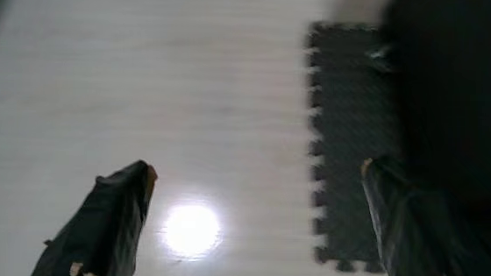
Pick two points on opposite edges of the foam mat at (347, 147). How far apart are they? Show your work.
True size ≈ 18.2 cm
Edge pixels: (308, 148), (399, 146)
Size in the image = √((399 − 308)² + (148 − 146)²) = 91 px
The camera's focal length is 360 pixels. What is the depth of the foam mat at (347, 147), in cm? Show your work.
Depth = focal length × true size / size in the image = 360 × 18.2 / 91 = 72.0 cm
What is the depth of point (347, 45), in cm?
81.7
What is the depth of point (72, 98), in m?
0.800
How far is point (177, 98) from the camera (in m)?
0.807
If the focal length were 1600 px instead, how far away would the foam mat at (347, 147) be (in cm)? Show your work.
Depth = focal length × true size / size in the image = 1600 × 18.2 / 91 = 320.0 cm
